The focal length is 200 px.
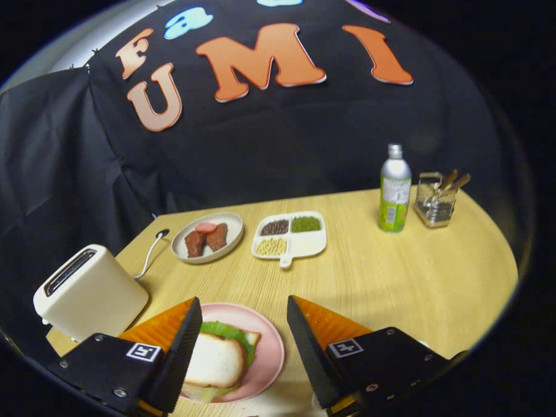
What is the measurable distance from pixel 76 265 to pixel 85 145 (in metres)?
0.937

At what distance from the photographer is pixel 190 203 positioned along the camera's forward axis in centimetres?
93.3

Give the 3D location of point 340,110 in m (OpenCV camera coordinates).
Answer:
(0.200, -0.337, 0.518)

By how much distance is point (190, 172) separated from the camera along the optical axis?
80.7 centimetres

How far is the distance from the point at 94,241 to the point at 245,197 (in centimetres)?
85.7

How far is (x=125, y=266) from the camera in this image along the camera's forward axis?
1.461 feet

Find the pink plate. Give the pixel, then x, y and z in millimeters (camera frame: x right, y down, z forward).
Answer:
(270, 351), at (1, 207, 192)

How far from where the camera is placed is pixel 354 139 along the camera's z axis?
21.98 inches

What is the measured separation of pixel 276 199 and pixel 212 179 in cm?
28.9

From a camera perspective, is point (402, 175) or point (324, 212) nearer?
point (402, 175)

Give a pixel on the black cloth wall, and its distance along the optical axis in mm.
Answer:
(274, 143), 637 mm

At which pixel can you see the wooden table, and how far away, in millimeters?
(395,278), 275 millimeters

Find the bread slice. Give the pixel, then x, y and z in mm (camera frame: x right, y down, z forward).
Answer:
(215, 361), at (-64, 211, 163)

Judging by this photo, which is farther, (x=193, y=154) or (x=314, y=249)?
(x=193, y=154)

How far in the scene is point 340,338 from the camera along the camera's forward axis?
78 mm

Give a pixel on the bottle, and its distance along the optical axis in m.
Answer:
[393, 189], 0.317 m

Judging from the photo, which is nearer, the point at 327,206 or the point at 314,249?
the point at 314,249

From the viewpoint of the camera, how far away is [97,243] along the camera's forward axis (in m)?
0.720

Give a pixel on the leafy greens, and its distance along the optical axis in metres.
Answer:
(232, 333), 0.210 metres

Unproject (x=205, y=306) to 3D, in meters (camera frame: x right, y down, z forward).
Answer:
(-0.107, 0.175, 0.260)

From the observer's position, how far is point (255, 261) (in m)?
0.398

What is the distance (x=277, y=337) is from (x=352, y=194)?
48.7 cm

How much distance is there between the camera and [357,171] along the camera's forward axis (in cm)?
61.0
